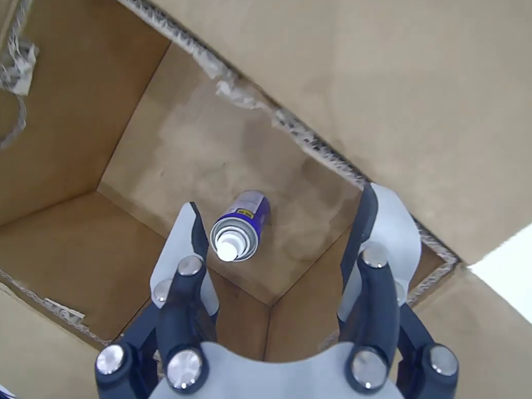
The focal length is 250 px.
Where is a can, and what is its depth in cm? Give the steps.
Pixel: (240, 226)
Endpoints: (225, 212), (259, 243)
Span in the image = √((259 - 225)² + (243 - 212)²) = 46 px
Physical span ≈ 4.1 cm
Depth = focal length × physical span / span in the image = 250 × 4.1 / 46 = 22.3 cm
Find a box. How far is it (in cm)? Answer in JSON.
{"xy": [378, 47], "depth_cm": 10.8}
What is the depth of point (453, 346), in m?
0.152
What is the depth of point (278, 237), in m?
0.316
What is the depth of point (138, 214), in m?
0.313
